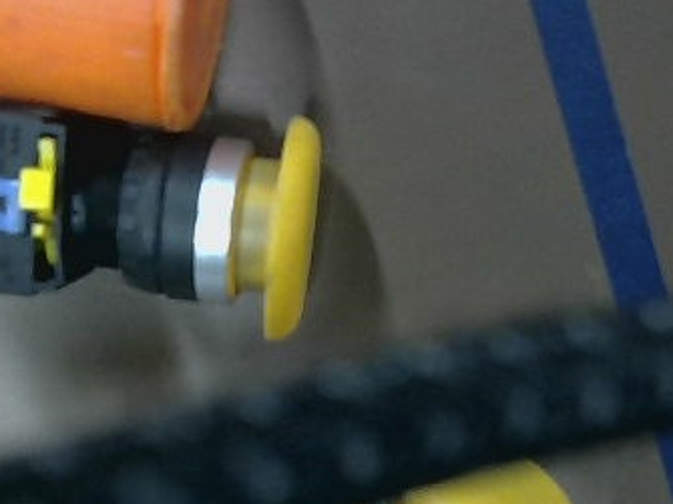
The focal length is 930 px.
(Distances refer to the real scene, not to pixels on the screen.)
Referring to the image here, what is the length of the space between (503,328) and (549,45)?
0.055 meters

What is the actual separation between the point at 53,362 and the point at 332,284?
60 mm

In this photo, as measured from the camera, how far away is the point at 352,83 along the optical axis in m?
0.182

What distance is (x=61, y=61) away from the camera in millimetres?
144

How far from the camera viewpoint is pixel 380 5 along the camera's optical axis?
180 mm

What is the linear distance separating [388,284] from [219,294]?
41 millimetres

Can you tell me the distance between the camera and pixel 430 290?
0.609 feet

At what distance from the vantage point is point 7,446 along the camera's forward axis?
0.624 ft

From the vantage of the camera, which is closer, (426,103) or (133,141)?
(133,141)

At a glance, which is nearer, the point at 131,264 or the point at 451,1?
the point at 131,264

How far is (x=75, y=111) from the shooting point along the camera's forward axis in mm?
157

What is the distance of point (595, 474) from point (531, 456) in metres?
0.014

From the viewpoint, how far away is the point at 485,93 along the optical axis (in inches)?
7.13

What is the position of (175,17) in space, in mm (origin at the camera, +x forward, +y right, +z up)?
(138, -24, 34)

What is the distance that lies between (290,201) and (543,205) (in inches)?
2.21

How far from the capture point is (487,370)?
187 millimetres

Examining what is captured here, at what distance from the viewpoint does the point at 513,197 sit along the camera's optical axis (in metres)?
0.183

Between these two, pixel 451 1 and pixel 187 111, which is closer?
pixel 187 111

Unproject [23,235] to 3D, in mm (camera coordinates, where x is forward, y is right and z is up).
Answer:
(152, -51, 3)

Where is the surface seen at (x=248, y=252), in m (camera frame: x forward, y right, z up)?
(0.156, -0.015, 0.000)
